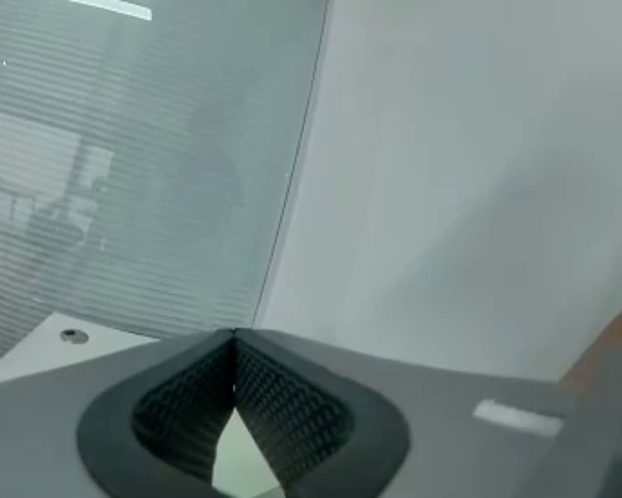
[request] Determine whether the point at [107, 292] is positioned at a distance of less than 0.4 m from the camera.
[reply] no
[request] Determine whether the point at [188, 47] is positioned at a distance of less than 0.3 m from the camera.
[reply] no
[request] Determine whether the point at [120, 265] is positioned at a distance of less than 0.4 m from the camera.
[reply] no
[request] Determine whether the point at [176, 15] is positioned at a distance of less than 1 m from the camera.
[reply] yes
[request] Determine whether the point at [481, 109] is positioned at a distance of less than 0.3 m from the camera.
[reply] no
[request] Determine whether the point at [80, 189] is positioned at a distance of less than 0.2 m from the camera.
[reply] no
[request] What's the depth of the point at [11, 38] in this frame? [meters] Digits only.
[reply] 0.301
